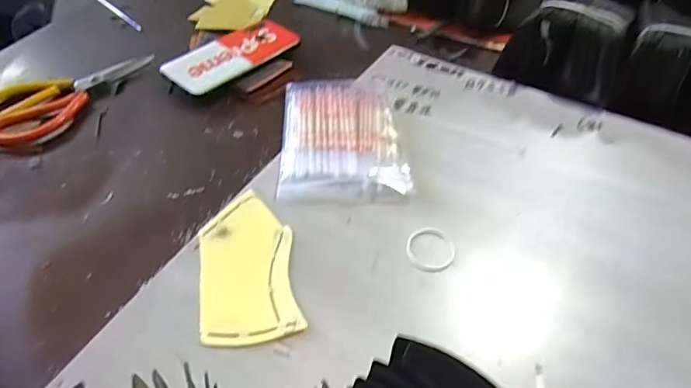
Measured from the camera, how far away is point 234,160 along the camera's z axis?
480 millimetres

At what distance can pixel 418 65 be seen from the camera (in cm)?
60.3

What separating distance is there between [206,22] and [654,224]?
0.590 m

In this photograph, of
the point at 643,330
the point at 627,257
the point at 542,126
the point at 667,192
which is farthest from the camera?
the point at 542,126

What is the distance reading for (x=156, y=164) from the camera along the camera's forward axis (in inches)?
18.51

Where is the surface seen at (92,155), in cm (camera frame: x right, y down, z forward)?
(-25.2, -3.8, 47.6)

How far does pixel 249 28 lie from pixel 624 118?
462 mm

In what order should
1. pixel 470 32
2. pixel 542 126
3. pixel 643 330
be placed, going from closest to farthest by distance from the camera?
pixel 643 330
pixel 542 126
pixel 470 32

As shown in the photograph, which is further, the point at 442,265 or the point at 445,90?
the point at 445,90

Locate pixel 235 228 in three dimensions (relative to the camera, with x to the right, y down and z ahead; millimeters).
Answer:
(-94, 30, 408)

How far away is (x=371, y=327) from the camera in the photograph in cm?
35.1

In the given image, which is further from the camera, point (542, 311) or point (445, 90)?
point (445, 90)

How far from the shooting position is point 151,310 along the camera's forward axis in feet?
1.174

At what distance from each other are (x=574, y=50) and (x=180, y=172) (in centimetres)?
44.8

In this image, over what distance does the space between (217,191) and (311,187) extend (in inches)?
3.54

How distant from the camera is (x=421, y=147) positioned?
48.5 centimetres

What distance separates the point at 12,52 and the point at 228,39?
290 mm

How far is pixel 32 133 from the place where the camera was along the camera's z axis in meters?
0.491

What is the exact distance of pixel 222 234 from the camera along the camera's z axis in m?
0.404

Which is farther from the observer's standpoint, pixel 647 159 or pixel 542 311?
pixel 647 159

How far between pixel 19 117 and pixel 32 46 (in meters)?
0.197

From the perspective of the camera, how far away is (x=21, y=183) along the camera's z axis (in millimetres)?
444

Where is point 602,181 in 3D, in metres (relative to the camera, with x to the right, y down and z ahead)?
(0.246, -0.012, 0.457)
